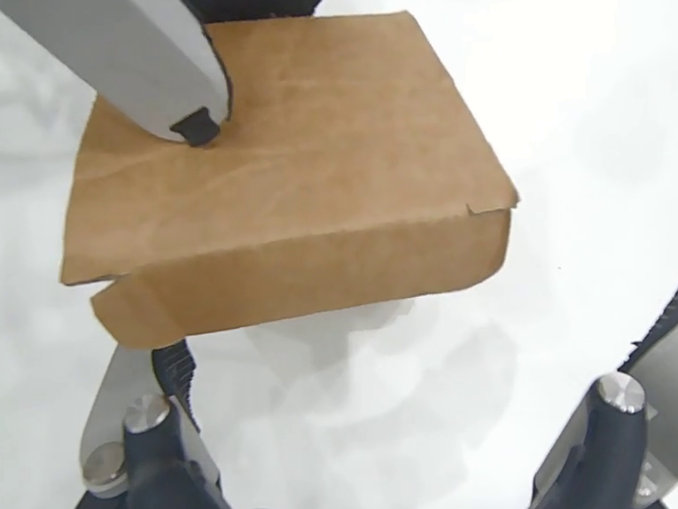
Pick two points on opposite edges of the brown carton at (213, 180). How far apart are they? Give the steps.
Actual size ≈ 8.3 cm
Edges: (68, 208), (479, 130)
Size in the image = √((479 − 68)² + (208 − 130)²) = 418 px
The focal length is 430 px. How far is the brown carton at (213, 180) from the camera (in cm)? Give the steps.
Depth = focal length × actual size ÷ size in the image = 430 × 8.3 ÷ 418 = 8.5 cm
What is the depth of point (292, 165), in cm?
8.6
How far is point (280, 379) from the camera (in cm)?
18.9
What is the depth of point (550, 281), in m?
0.21
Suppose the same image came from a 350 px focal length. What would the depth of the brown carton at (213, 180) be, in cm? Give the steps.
Depth = focal length × actual size ÷ size in the image = 350 × 8.3 ÷ 418 = 6.9 cm
